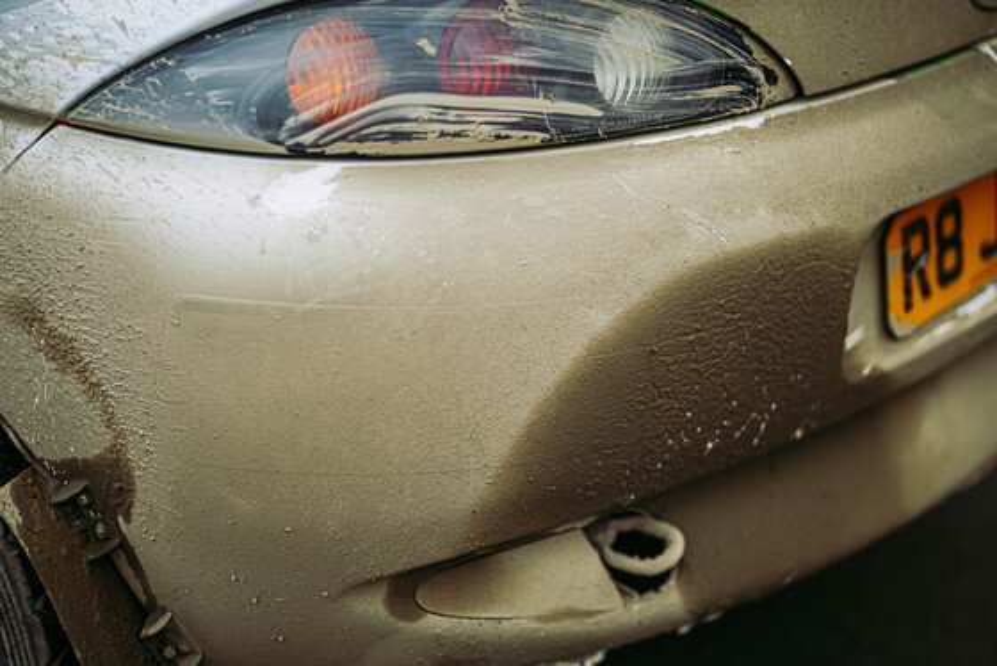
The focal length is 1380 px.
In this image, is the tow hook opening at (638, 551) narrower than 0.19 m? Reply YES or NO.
YES.

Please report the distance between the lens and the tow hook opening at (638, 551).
It's 1.157 m away.

